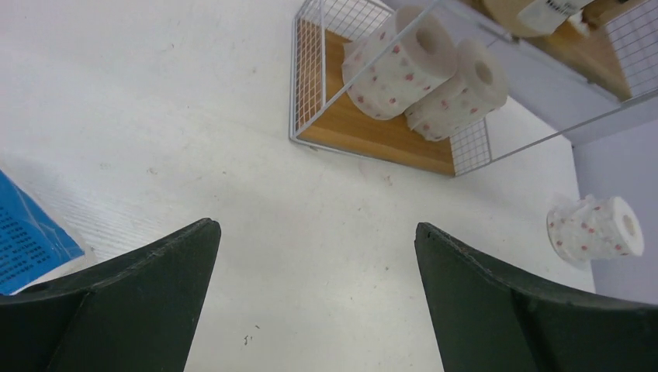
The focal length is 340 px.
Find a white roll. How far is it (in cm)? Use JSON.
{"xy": [595, 232], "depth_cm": 61.6}
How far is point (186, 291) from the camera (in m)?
0.117
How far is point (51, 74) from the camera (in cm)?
31.1
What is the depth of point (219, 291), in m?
0.333
